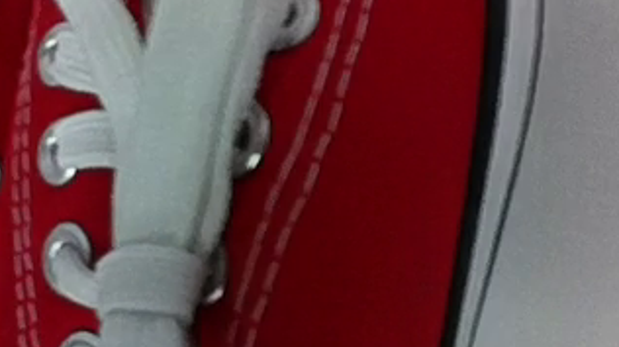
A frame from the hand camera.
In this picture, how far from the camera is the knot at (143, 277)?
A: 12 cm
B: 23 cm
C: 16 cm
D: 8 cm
D

